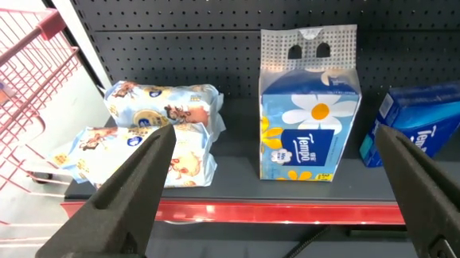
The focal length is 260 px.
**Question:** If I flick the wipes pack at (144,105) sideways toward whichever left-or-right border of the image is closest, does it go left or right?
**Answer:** left

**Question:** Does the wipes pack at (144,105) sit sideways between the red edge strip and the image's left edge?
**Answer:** yes

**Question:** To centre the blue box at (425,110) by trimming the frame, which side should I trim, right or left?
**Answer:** left

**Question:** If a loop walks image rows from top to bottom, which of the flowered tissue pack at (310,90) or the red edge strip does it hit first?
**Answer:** the flowered tissue pack

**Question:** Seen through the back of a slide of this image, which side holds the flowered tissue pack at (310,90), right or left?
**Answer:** left

